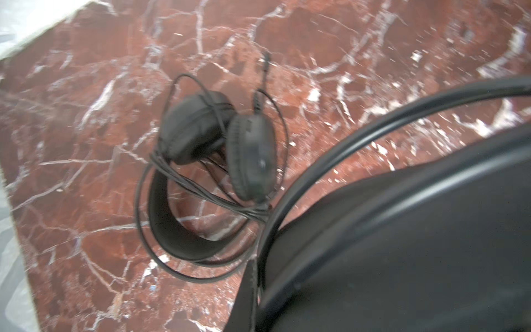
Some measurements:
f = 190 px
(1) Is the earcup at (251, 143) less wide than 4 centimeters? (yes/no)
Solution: no
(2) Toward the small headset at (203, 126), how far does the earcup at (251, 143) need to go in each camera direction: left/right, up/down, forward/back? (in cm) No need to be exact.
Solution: left by 5 centimeters; up by 2 centimeters; forward by 1 centimeter
